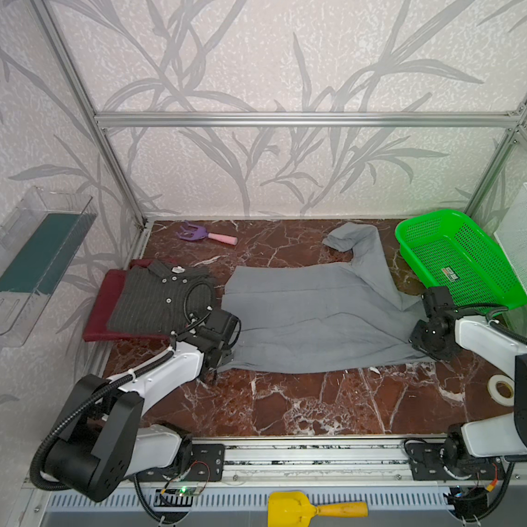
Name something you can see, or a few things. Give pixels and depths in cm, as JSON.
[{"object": "purple pink toy rake", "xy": [201, 234], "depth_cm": 120.5}, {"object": "aluminium base rail", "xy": [317, 460], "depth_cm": 77.2}]
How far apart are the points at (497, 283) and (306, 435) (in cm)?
72.9
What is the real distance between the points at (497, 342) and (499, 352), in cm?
1.6
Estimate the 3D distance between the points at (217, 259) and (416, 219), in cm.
67.5
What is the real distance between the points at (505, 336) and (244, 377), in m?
0.603
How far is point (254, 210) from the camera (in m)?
1.271
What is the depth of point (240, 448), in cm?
78.9
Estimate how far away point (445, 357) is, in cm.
82.3
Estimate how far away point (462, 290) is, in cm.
104.5
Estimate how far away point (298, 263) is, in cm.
112.0
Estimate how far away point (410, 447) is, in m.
0.771
